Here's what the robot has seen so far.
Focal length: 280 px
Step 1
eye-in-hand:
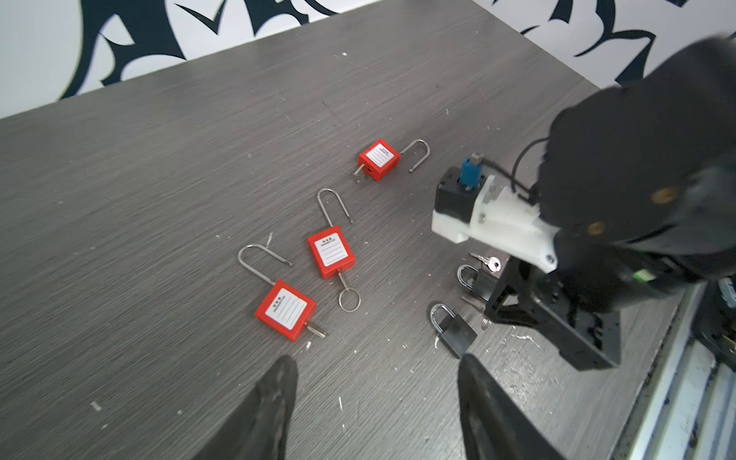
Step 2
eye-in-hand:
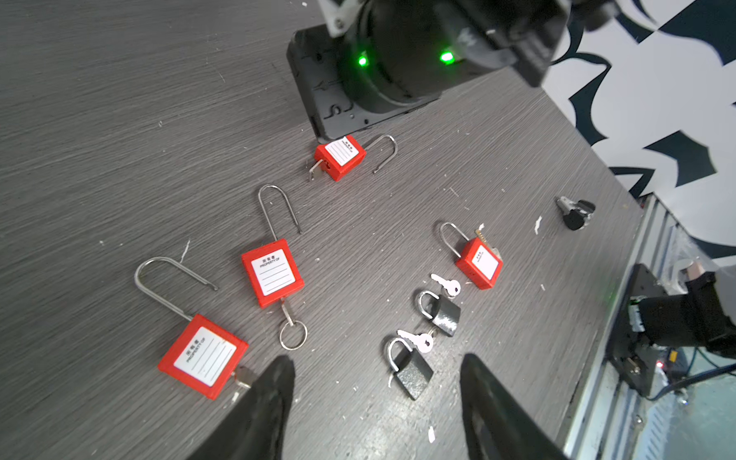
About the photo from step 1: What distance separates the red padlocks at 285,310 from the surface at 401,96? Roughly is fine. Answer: Somewhere around 37 cm.
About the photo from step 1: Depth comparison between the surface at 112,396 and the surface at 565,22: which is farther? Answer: The surface at 565,22, by depth.
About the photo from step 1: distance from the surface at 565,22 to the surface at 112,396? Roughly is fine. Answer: Around 93 cm, point to point.
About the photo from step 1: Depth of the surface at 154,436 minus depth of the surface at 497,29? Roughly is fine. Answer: That's about -35 cm.
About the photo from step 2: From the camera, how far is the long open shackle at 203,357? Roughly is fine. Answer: Around 21 cm.
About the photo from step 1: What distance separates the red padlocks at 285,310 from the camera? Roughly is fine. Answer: 28 cm from the camera.
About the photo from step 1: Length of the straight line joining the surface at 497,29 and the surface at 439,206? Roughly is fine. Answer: They're about 61 cm apart.
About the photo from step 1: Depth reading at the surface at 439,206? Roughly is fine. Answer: Somewhere near 21 cm.
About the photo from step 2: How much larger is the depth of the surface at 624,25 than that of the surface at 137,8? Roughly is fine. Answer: 18 cm more distance.
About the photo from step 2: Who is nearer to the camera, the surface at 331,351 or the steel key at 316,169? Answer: That's the surface at 331,351.
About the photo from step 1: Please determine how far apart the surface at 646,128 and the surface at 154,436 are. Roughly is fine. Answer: 37 cm or so.
